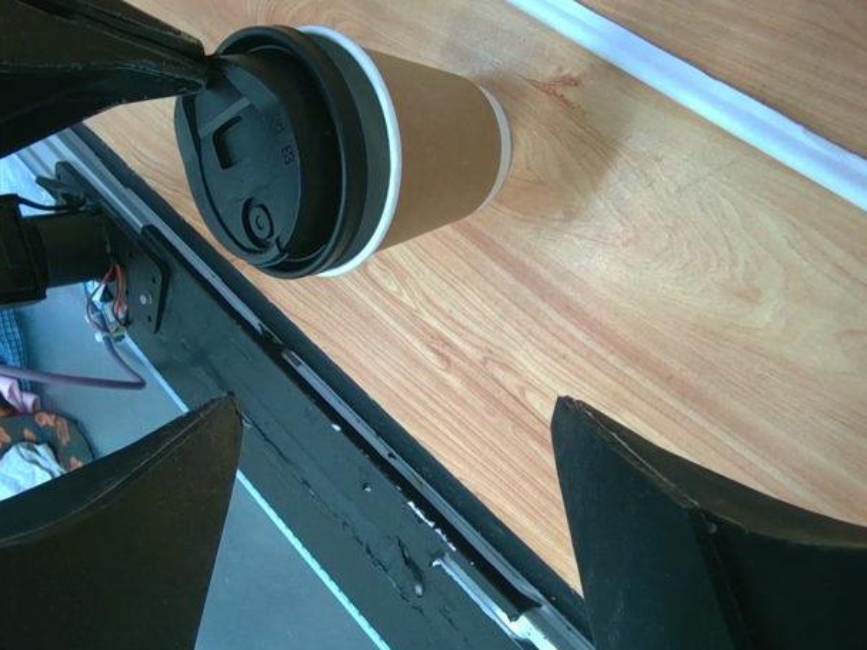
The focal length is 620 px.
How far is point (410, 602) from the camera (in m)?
0.394
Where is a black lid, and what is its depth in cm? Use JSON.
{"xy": [270, 142], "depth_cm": 20.1}
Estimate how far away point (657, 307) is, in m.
0.247
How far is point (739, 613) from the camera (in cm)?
6.7
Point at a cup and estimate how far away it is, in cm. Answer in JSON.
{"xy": [343, 142], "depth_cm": 19.5}
